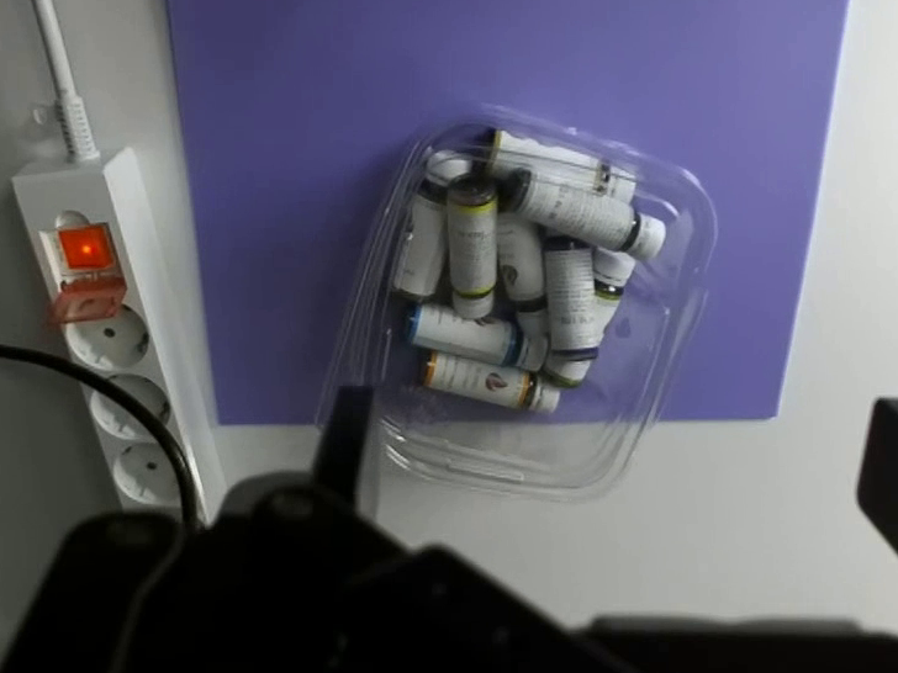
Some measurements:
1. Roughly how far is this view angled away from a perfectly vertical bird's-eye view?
approximately 26 deg
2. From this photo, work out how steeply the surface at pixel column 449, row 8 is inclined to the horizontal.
approximately 1 deg
